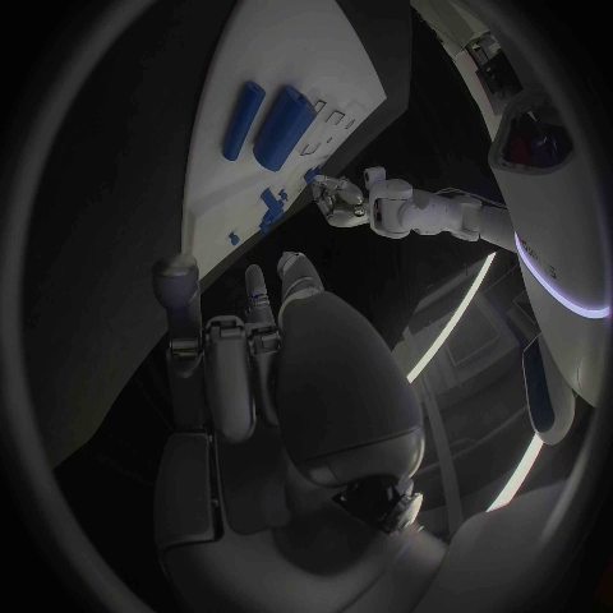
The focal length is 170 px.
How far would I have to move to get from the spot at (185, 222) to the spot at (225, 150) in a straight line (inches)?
2.9 in.

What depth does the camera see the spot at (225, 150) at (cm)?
10.0 cm.

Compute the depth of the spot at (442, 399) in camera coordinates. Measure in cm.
200.5 cm.

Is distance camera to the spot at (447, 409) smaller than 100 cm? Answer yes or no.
No.

